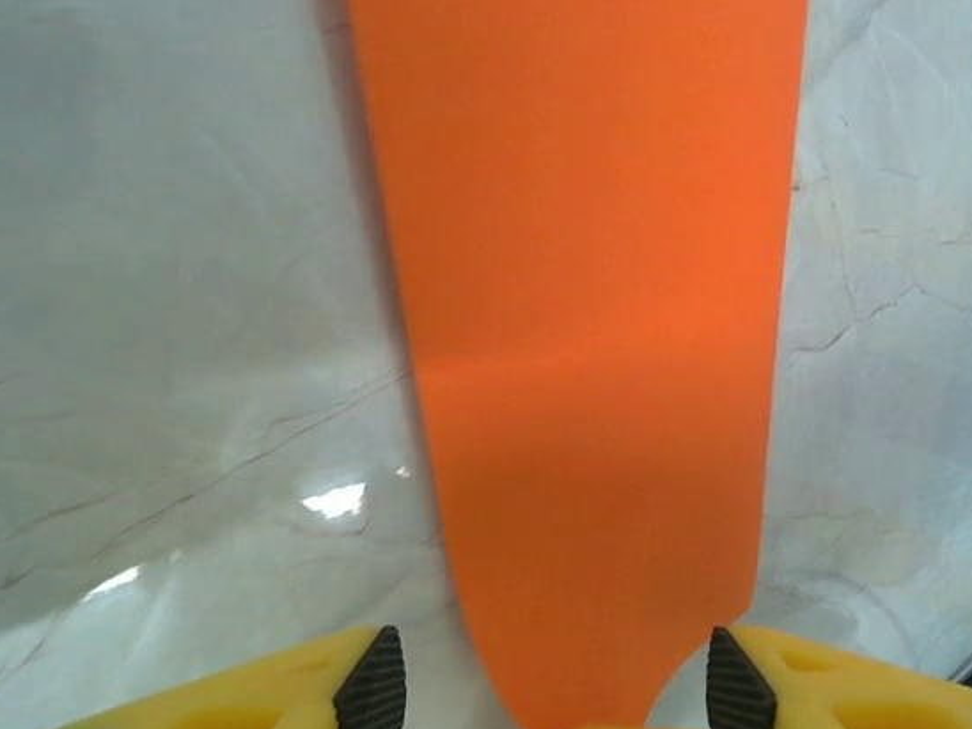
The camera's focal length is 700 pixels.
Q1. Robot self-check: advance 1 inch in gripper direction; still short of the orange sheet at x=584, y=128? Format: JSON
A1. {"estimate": true}

